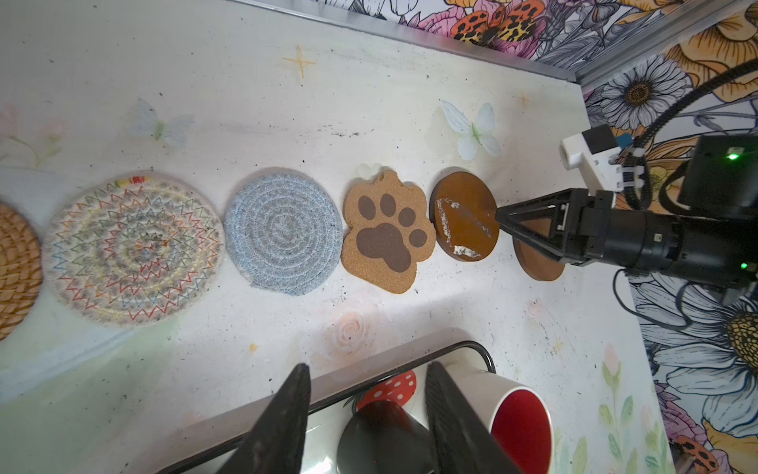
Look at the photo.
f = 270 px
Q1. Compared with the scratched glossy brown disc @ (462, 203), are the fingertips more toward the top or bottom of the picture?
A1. bottom

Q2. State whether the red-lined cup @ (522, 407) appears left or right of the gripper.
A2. right

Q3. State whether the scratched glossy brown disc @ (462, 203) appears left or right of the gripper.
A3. right

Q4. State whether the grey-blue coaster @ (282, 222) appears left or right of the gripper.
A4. left

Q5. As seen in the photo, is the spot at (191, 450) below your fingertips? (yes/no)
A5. yes

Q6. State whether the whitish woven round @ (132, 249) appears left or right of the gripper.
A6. left

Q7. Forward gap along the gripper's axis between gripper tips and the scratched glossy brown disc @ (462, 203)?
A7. 0.251m

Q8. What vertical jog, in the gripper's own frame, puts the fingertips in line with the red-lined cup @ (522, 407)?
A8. down: 0.165m

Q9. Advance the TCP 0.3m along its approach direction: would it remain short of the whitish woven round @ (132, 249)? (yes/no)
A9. no

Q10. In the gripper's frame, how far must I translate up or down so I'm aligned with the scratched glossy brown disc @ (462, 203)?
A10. down: 0.036m

